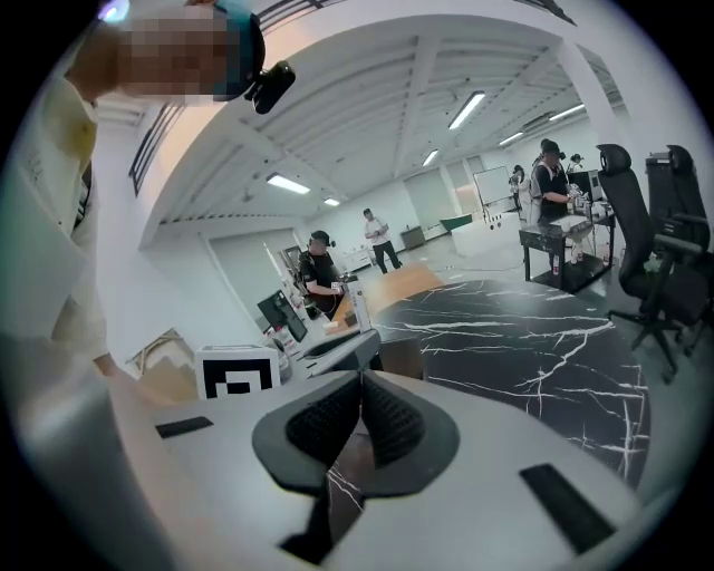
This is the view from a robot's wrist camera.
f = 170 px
Measured from the camera, point (355, 213) sits behind point (266, 296) by 179 cm.
A string stretched from point (355, 213) to point (495, 299) would measure 549 cm.
From the look of it, point (267, 269) is 380 cm from the camera.
Taking depth into account, point (267, 269) and point (266, 296) are 71 cm apart.
Measured from the camera, point (229, 292) is 260 cm away.
Seen from the camera, point (495, 299) lies at a depth of 43 cm.
Along the camera's viewing axis, point (401, 235) is 548 cm out.
From the viewpoint of this photo, point (224, 195) is 211 cm away.
